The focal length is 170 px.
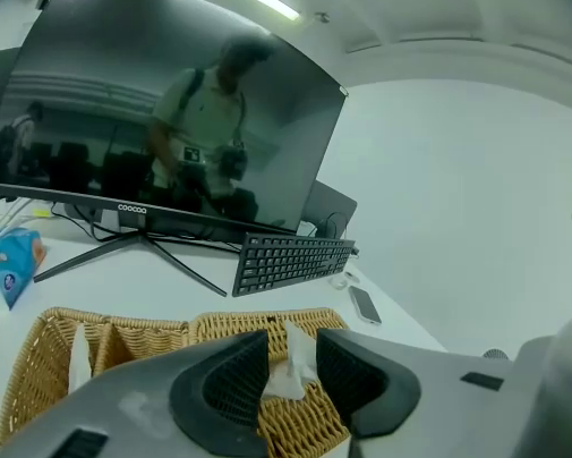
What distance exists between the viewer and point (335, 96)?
1.032ft

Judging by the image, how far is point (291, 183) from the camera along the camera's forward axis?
0.337 meters

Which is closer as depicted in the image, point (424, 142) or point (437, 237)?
point (437, 237)

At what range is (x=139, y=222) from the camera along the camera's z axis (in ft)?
0.951

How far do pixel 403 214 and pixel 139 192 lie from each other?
3.083ft

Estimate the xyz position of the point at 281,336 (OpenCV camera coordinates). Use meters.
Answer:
(-0.005, 0.102, 0.144)

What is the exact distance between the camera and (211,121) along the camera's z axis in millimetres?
229

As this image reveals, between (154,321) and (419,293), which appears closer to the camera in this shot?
(154,321)

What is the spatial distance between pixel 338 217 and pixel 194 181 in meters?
0.443

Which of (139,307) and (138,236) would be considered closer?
(139,307)

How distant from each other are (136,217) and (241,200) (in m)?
0.221

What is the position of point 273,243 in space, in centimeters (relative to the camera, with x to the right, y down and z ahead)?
(-2.2, 2.5, 30.5)

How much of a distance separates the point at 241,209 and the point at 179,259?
17.3 cm

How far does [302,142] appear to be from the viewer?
0.317m

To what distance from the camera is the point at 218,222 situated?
0.288 metres

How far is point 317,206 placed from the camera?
498mm

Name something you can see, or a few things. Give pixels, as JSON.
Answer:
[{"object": "wicker tissue box", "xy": [296, 434]}]

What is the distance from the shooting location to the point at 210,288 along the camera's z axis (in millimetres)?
283
